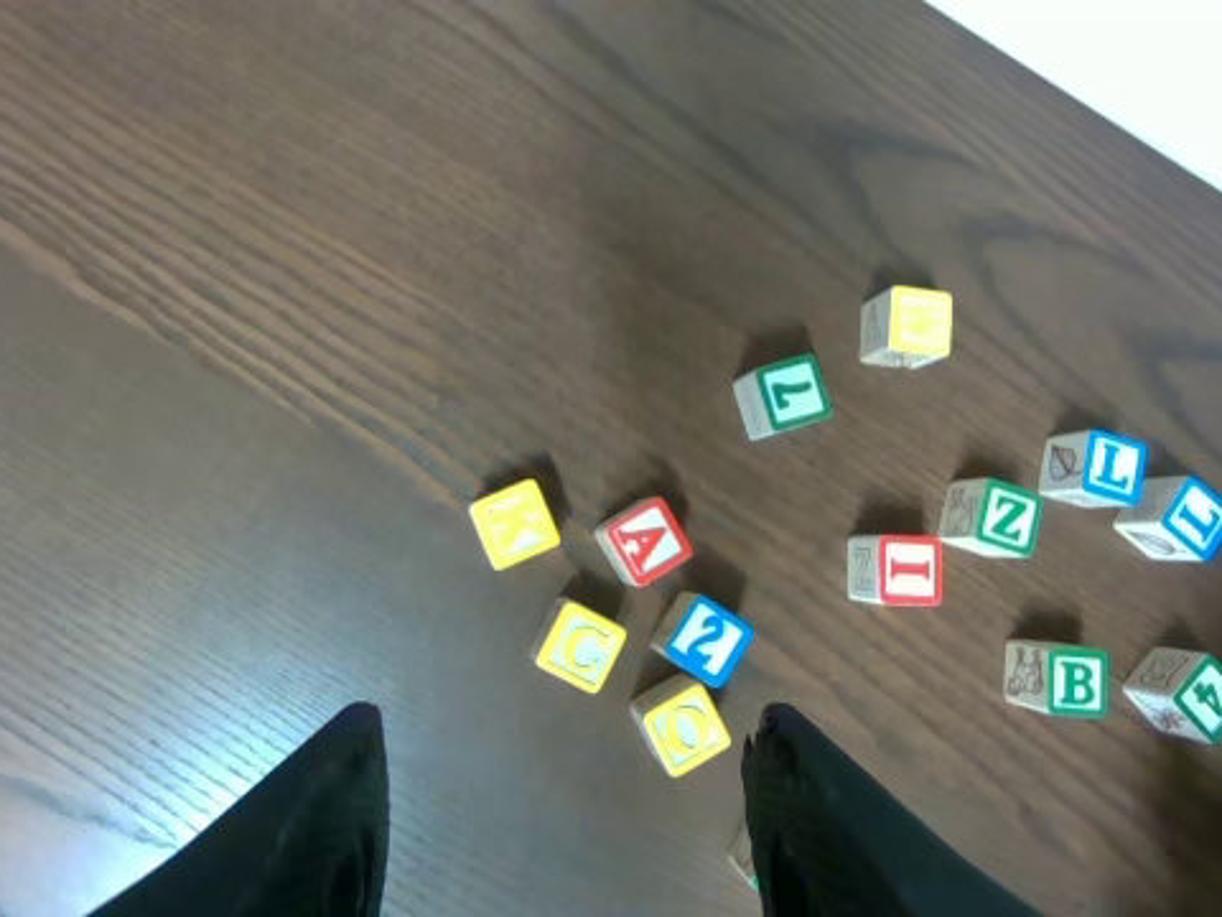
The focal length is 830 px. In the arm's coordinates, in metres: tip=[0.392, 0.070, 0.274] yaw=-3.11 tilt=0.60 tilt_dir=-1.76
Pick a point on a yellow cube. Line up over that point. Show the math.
Yellow cube: pixel (512, 520)
Where the gripper would land: (464, 610)
Error right in the picture ≈ 0.018 m
Error up in the picture ≈ 0.039 m
Picture right, in the arm's axes = (cos(yaw), sin(yaw)) = (cos(-3.11), sin(-3.11)) = (-1.000, -0.032)
Picture up, in the arm's axes = (-sin(yaw), cos(yaw)) = (0.032, -1.000)
Move = error right × picture right + error up × picture up = 0.018 × (-1.000, -0.032) + 0.039 × (0.032, -1.000) = (-0.017, -0.040) m
Target = tip + move = (0.392, 0.070) + (-0.017, -0.040) = (0.375, 0.030) m
Distance to move = √((-0.017)² + (-0.040)²) = 0.043 m
Lined up to begin with (within 0.02 m)? 0.043 ≥ 0.02, so no
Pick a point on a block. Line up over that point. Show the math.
Block: pixel (1174, 526)
Where the gripper would land: (464, 610)
Error right in the picture ≈ 0.329 m
Error up in the picture ≈ 0.042 m
Picture right, in the arm's axes = (cos(yaw), sin(yaw)) = (cos(-3.11), sin(-3.11)) = (-1.000, -0.032)
Picture up, in the arm's axes = (-sin(yaw), cos(yaw)) = (0.032, -1.000)
Move = error right × picture right + error up × picture up = 0.329 × (-1.000, -0.032) + 0.042 × (0.032, -1.000) = (-0.328, -0.053) m
Target = tip + move = (0.392, 0.070) + (-0.328, -0.053) = (0.064, 0.017) m
Distance to move = √((-0.328)² + (-0.053)²) = 0.332 m
Lined up to begin with (within 0.02 m)? 0.332 ≥ 0.02, so no
